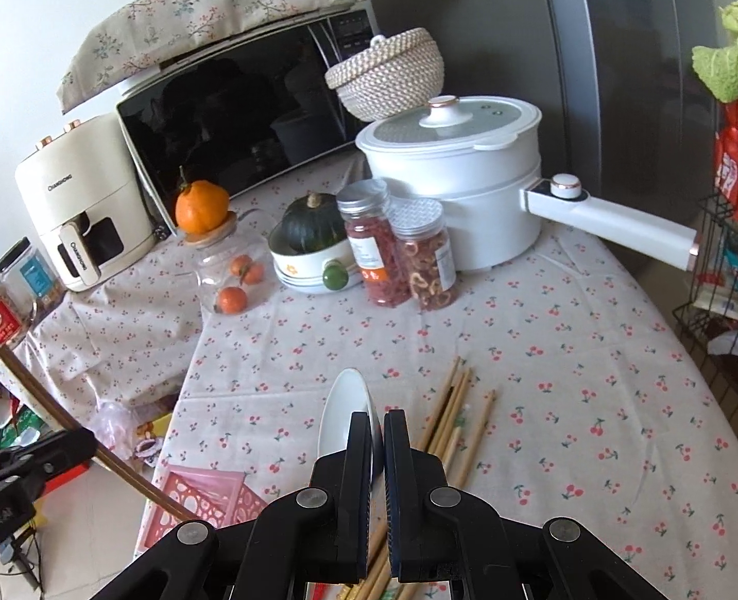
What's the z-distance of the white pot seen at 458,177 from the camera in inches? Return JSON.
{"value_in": 15.2}
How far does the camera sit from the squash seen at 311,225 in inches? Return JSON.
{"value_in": 19.6}
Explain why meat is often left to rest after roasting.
Resting lets the juices redistribute, so less liquid runs out when the meat is cut.
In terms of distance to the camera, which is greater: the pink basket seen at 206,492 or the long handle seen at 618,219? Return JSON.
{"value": "long handle"}
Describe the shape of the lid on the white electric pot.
Round, with a knob on top
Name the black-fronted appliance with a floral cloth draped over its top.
A microwave
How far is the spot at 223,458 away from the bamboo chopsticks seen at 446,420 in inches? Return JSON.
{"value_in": 9.3}
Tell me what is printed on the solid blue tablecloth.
The tablecloth is whitish, with small red cherries
